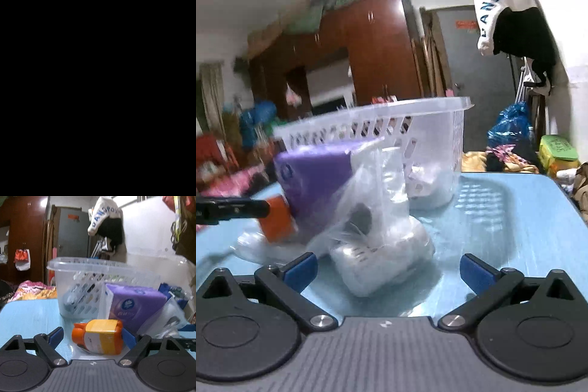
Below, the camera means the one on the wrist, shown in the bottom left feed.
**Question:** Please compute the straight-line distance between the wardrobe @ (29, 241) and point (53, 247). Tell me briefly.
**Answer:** Straight-line distance, the wardrobe @ (29, 241) to point (53, 247): 687 mm.

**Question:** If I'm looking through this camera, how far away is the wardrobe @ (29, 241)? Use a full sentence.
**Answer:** The wardrobe @ (29, 241) appears at a camera distance of 1779 mm.

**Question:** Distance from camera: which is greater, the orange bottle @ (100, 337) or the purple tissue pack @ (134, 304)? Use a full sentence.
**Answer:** Of the orange bottle @ (100, 337) and the purple tissue pack @ (134, 304), the one sitting further away is the purple tissue pack.

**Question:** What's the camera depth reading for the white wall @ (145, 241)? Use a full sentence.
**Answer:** Looking through the camera, the white wall @ (145, 241) is about 996 mm away.

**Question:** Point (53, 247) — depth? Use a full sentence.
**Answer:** The depth of point (53, 247) is 2380 mm.

